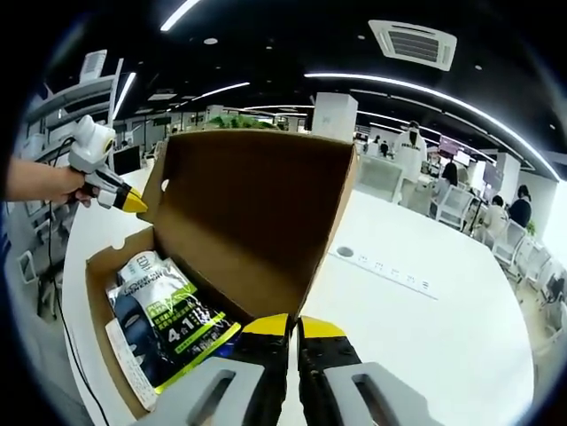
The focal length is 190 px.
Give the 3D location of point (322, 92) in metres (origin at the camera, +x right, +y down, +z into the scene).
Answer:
(0.878, -3.920, 4.293)

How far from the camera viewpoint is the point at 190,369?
115 mm

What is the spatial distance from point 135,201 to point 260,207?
0.232 m

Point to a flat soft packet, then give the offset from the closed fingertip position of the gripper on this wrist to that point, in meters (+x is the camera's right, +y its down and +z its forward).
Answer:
(167, 320), offset (-0.145, 0.043, 0.023)

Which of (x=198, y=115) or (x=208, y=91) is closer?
(x=208, y=91)

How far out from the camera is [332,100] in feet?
14.052

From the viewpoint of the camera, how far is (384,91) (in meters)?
3.525

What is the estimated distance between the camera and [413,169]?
204.6cm

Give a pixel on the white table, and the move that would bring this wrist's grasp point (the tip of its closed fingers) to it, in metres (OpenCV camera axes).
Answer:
(425, 327), offset (0.224, 0.119, 0.107)

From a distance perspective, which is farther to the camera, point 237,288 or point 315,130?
point 315,130

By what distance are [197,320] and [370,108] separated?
22.442 ft

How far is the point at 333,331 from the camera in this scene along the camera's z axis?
86 millimetres

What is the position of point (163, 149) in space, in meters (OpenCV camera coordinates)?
(-0.211, -0.130, 0.233)

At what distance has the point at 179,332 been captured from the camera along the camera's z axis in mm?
144

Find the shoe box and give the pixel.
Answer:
[101, 294]

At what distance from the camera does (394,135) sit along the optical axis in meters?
5.225

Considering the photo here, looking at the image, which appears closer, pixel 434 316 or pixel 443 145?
pixel 434 316

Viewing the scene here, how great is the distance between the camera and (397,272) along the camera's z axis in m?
0.371

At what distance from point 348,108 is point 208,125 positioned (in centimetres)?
525.0

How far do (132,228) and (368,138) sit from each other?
692.1cm
